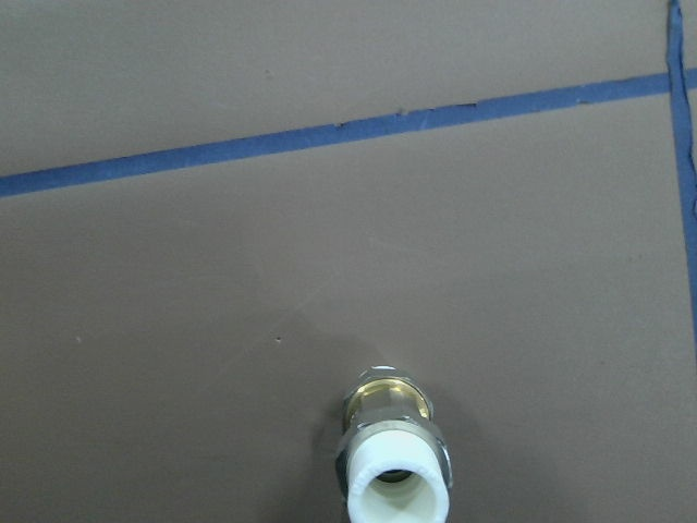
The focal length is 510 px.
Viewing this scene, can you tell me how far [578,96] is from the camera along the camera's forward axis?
0.806 ft

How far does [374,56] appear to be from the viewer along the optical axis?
24.5 cm

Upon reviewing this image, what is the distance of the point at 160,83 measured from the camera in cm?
24.6

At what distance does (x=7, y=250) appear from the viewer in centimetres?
25.3

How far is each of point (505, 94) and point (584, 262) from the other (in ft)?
0.300

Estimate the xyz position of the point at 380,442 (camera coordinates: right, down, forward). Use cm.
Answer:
(1.1, 6.1, 17.4)

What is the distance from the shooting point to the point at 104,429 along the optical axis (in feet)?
0.854

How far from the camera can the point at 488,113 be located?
0.809 ft

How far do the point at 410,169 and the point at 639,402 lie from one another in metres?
0.167

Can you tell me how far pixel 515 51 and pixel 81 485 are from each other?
0.310 meters

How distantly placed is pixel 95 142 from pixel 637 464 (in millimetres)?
319

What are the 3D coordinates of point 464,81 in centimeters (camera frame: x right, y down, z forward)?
(5.6, -8.9, 24.5)

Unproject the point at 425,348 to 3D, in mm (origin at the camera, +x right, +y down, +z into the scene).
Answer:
(39, 42, 256)

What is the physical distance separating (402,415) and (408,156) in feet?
0.412

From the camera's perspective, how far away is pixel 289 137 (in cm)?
24.8

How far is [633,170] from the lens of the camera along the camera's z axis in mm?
249

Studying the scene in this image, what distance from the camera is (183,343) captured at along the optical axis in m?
0.257

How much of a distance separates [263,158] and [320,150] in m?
0.029
